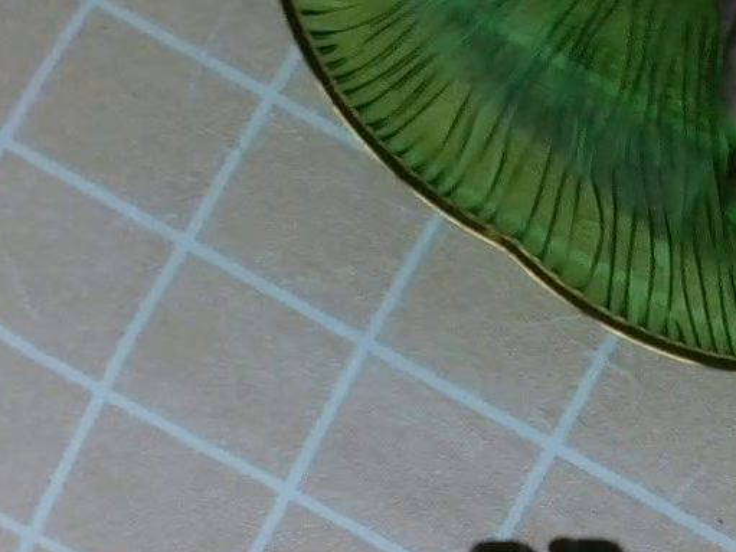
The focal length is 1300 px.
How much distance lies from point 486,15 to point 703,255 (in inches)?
2.89

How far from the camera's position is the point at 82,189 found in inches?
12.37

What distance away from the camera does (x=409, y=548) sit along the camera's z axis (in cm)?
29.8

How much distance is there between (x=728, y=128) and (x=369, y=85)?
0.079m

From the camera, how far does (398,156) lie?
26.8 cm

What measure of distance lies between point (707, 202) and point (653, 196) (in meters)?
0.012

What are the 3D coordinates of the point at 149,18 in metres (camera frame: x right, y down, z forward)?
(-0.051, -0.060, 0.314)

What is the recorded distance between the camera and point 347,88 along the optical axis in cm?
26.9

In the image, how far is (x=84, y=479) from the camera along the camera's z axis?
0.313 metres

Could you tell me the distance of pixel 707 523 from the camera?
0.286 meters

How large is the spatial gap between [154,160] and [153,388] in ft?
0.174

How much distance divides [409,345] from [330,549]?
2.00 inches

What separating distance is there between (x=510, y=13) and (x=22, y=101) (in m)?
0.116

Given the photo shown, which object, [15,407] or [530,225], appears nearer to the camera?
[530,225]

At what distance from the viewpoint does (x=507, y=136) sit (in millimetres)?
286

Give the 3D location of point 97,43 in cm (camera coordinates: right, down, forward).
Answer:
(-6.3, -5.4, 31.6)

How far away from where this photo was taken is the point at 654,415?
288 millimetres

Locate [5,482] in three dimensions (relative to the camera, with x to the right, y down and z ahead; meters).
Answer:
(-0.085, 0.049, 0.317)

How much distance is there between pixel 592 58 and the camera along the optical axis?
295mm
